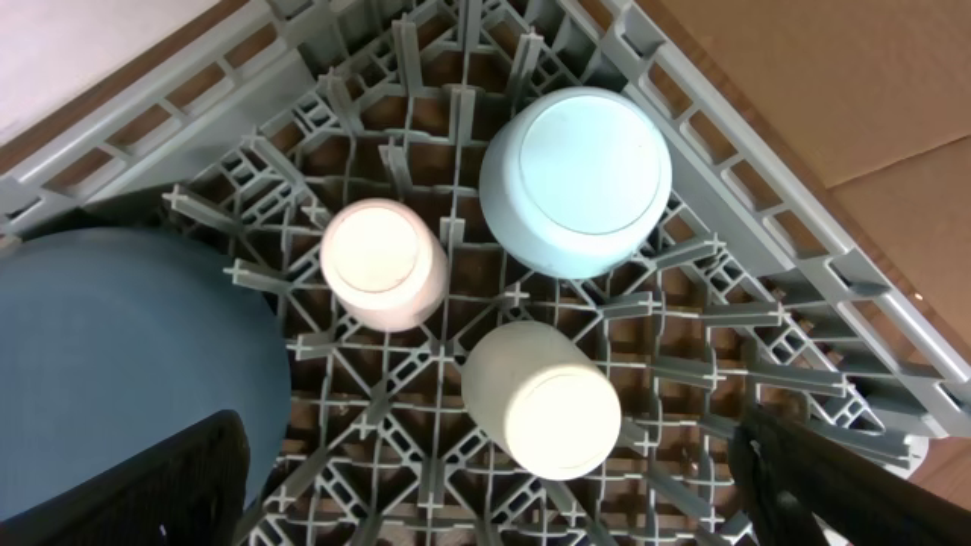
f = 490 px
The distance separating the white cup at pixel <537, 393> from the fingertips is 13.6 centimetres.
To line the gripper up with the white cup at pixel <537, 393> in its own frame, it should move 2.5 centimetres right and 7.5 centimetres down.
